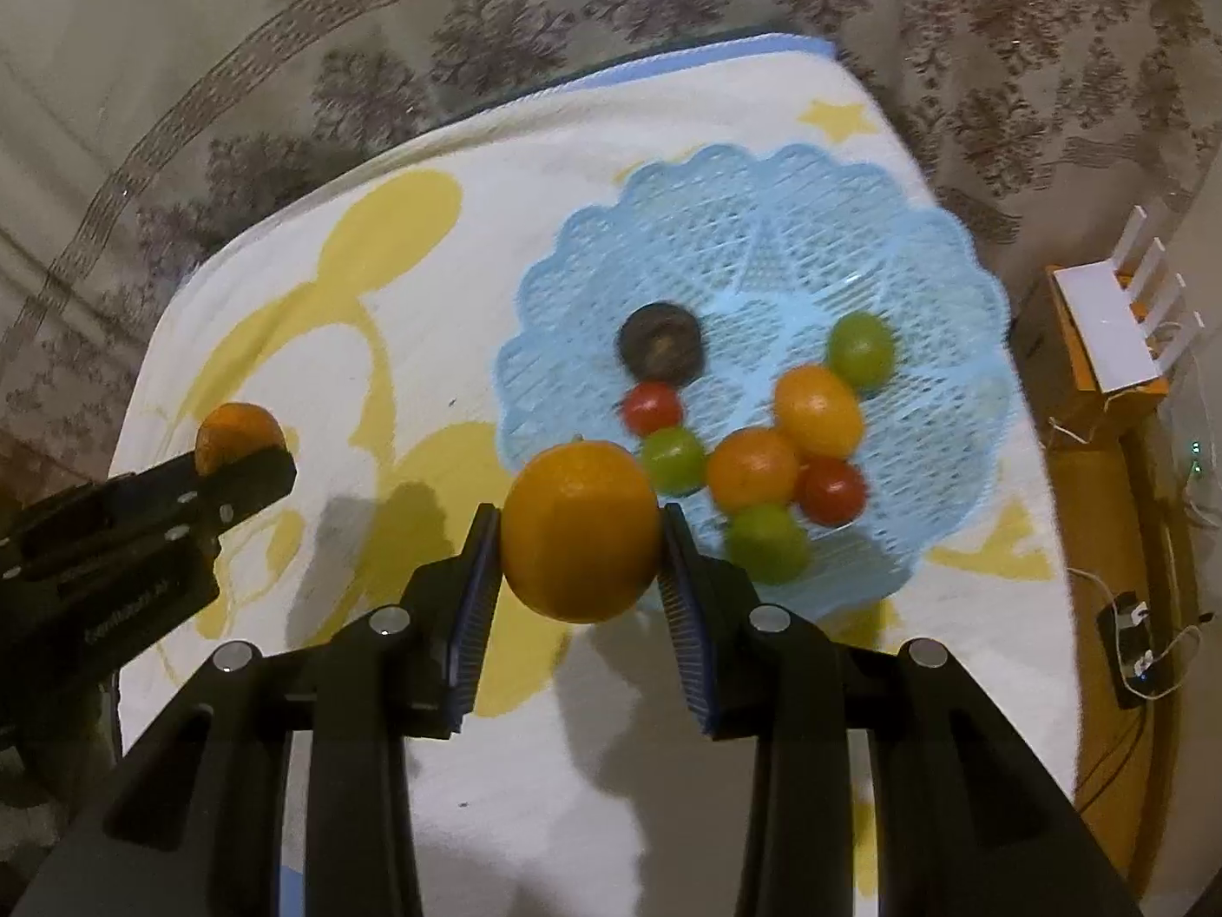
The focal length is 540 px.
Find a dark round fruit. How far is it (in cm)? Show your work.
Location: (660, 340)
Endpoints: (618, 344), (702, 344)
Span in pixels = 702 - 618 = 84 px
True span: about 3.9 cm
Distance from the camera = focal length * true span / span in pixels = 540 * 3.9 / 84 = 25.1 cm
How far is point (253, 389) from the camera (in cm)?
39.6
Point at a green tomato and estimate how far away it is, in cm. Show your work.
Location: (674, 458)
Endpoints: (659, 429), (691, 493)
Span in pixels = sqrt((691 - 659)^2 + (493 - 429)^2) = 72 px
True span: about 3.0 cm
Distance from the camera = focal length * true span / span in pixels = 540 * 3.0 / 72 = 22.5 cm
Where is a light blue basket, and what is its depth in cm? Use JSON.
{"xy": [795, 239], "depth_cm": 24.7}
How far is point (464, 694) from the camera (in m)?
0.074
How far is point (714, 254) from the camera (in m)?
0.265
